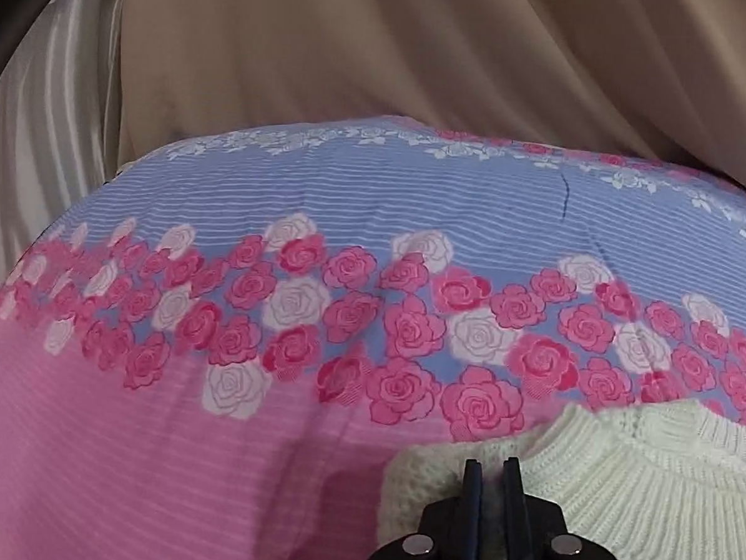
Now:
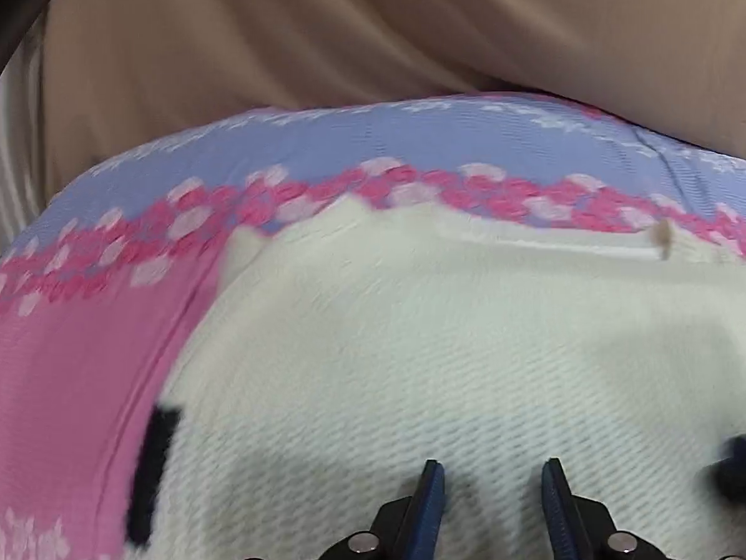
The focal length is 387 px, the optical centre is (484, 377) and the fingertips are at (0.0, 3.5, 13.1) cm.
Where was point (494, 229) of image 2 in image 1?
[741, 443]
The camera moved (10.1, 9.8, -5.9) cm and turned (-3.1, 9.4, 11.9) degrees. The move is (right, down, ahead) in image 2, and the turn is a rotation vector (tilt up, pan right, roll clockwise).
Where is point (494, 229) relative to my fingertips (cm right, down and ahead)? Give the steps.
In image 1: (741, 443)
Lens distortion: too large to triangulate
Estimated depth: about 24.5 cm
Right of the camera: about 0.6 cm
Down from the camera: about -9.8 cm
Offset = (right, down, depth) - fingertips = (0.6, -9.8, 24.5) - (0.0, 3.5, 13.1) = (0.6, -13.3, 11.4) cm
Is that point where the fingertips would close? no
